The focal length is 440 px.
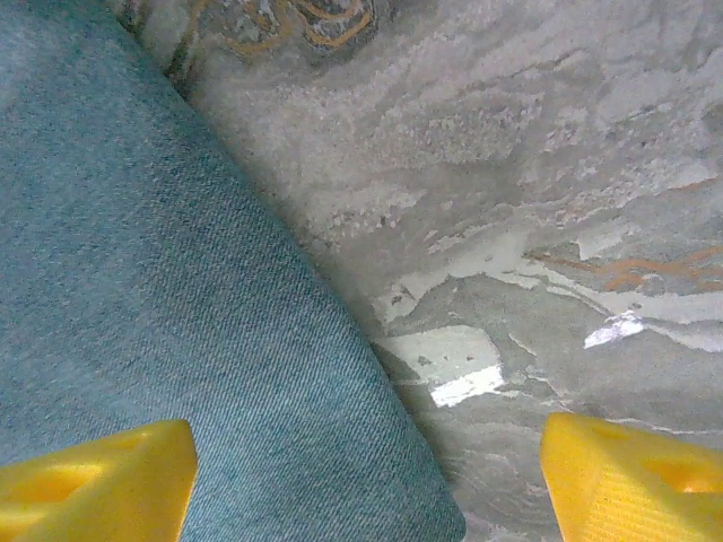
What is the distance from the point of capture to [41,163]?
0.386ft

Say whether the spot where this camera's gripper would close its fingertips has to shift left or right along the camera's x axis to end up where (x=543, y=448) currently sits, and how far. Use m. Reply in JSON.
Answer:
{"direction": "right", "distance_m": 0.038}

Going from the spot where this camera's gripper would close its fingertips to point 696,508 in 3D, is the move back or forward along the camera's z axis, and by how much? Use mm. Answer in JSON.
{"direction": "back", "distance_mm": 36}

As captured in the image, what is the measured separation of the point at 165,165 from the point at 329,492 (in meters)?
0.099

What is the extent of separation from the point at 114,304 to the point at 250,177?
0.167 feet

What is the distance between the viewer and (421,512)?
0.396 ft

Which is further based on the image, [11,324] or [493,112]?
[11,324]

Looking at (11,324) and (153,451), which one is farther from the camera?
(11,324)

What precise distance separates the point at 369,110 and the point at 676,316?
9.4cm

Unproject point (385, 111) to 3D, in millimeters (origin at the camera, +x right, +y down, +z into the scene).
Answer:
(6, -41, 112)

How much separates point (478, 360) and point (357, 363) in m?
0.035

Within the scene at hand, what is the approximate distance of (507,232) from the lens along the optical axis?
0.114 metres

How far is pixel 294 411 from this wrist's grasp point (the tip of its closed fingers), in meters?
0.035

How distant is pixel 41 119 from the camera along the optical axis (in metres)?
0.115

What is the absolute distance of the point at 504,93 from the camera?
10.5 centimetres

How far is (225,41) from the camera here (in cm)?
11.5

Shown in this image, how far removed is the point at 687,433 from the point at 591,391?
0.027 meters

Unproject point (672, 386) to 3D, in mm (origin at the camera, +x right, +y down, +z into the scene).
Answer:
(82, 31, 115)

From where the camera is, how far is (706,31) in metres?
0.094

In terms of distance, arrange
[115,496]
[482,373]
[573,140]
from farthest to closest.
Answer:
[482,373] > [573,140] > [115,496]

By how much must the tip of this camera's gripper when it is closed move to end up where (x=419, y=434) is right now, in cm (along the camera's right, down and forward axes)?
(1.5, 1.1, 3.3)

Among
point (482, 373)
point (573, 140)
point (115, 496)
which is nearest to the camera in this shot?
point (115, 496)

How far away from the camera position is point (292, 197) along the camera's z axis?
12.3 cm

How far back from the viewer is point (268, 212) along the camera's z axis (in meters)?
0.119

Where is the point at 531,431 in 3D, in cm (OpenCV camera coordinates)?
(4.9, 4.7, 12.7)

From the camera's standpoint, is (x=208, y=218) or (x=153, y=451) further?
(x=208, y=218)
